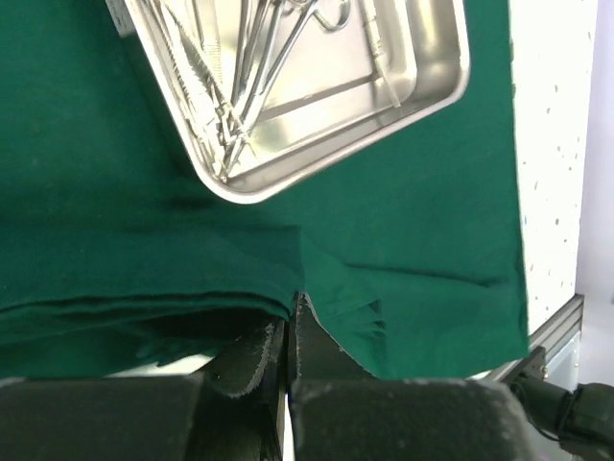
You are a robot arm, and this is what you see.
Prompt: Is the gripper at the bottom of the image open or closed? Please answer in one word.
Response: Closed.

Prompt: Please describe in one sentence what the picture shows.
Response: The picture shows a dark gripper above a green cloth on which rests a shiny metal tray holding several slender metal instruments, with a white surface dotted with dark holes at the right.

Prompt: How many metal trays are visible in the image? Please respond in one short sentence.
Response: There is one metal tray visible.

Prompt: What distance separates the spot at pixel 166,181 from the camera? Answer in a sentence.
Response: It's roughly 20.0 centimeters from the lens.

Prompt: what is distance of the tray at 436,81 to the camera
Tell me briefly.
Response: Close to 30.1 centimeters.

